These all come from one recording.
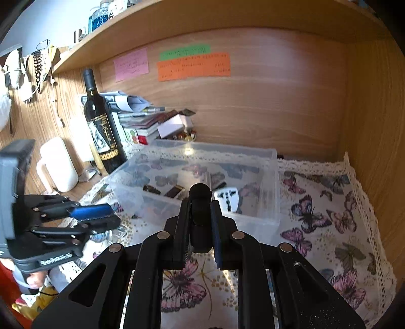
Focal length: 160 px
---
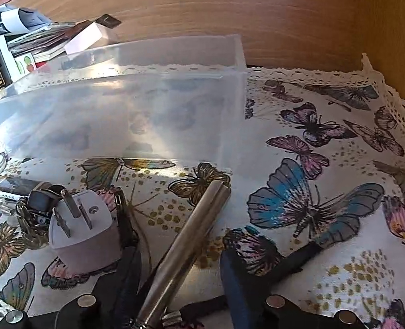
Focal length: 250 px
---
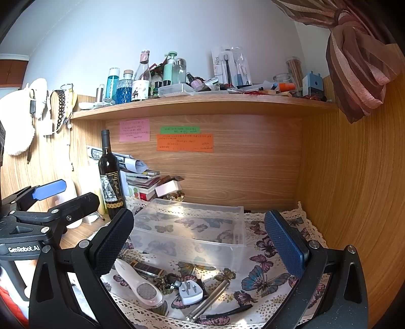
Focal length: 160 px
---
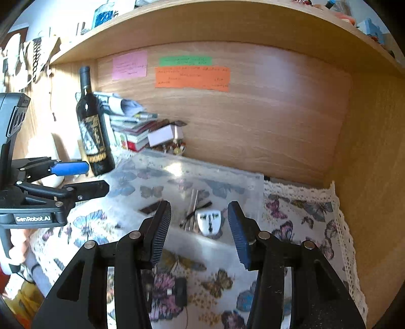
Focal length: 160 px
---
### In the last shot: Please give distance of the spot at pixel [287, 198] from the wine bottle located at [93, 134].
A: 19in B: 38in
A

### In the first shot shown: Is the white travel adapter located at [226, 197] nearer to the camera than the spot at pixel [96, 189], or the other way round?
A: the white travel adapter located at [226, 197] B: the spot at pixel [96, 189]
A

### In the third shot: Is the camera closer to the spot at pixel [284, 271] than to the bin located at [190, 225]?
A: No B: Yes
B

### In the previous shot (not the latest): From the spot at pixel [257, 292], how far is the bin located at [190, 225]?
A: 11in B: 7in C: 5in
A

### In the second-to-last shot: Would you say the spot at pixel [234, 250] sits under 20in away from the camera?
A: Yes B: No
A

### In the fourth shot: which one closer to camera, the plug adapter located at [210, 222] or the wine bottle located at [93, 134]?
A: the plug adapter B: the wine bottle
A

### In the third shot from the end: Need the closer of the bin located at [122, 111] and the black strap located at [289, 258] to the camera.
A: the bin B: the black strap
B

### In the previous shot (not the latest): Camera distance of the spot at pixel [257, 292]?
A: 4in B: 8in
B

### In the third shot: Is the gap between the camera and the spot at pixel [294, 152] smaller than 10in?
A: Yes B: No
B

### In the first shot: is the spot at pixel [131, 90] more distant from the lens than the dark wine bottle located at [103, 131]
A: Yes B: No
A

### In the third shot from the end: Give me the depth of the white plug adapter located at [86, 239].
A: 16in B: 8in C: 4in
C

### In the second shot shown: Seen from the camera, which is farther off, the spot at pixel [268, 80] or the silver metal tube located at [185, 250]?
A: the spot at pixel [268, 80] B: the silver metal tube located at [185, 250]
A

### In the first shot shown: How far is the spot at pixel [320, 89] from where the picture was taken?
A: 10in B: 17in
A

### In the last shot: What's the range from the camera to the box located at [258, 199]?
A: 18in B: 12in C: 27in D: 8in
B

